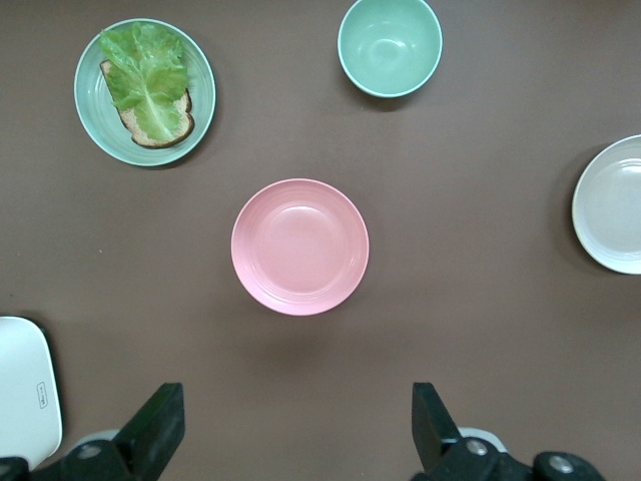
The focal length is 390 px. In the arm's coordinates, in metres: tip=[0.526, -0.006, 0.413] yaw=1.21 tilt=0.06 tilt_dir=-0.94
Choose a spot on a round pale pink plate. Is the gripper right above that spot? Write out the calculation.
Round pale pink plate: at (298, 237)
Where the gripper would land: (325, 249)
Error right in the image ≈ -0.039 m
Error up in the image ≈ 0.017 m
Image right, in the arm's axes = (cos(yaw), sin(yaw)) = (cos(1.21), sin(1.21)) = (0.353, 0.936)
Image up, in the arm's axes = (-sin(yaw), cos(yaw)) = (-0.936, 0.353)
Move = error right × image right + error up × image up = -0.039 × (0.353, 0.936) + 0.017 × (-0.936, 0.353) = (-0.030, -0.031) m
Goal = tip + move = (0.526, -0.006) + (-0.030, -0.031) = (0.496, -0.037) m
Length of the move = √((-0.030)² + (-0.031)²) = 0.043 m
Lined up (within 0.02 m)? 0.043 ≥ 0.02, so no
